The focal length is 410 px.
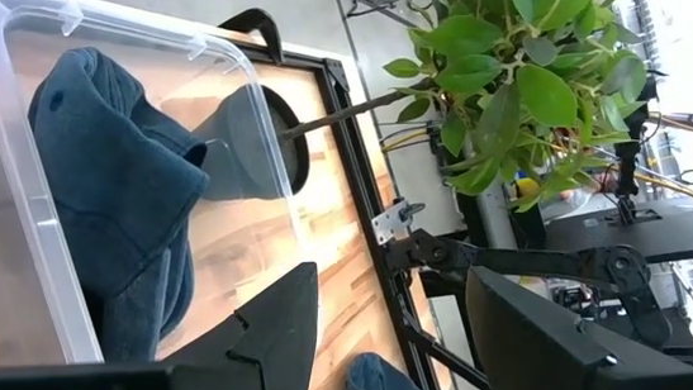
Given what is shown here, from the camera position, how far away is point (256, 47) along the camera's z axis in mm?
584

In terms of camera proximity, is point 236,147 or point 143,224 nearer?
point 143,224

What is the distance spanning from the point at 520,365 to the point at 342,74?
2.450 ft

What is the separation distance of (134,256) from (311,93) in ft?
1.70

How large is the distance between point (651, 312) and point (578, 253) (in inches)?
4.37

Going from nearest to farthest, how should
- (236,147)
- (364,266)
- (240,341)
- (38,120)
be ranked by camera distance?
(240,341)
(38,120)
(236,147)
(364,266)

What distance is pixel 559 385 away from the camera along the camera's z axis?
6.4 cm

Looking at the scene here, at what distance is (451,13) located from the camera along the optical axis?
0.899 ft

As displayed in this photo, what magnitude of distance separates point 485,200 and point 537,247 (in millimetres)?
267

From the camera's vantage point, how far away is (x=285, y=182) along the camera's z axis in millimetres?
351

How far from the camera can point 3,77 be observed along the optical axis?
7.46 inches

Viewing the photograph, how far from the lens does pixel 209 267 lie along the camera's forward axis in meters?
0.44

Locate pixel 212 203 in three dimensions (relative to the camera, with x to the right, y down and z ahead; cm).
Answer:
(-14.9, 1.0, 46.2)

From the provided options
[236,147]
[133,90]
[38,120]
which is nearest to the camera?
[38,120]

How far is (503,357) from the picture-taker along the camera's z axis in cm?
8.3

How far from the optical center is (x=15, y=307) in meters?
0.28

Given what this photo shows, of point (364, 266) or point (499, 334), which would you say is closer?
point (499, 334)

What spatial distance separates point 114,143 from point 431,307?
0.88m

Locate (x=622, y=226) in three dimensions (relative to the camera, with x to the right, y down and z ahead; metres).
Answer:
(0.731, 0.082, 1.050)

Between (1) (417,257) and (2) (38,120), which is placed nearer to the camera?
(2) (38,120)

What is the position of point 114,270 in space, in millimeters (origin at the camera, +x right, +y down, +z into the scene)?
(-126, 41, 225)

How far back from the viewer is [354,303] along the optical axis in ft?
2.16

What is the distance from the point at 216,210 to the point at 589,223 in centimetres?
108.5
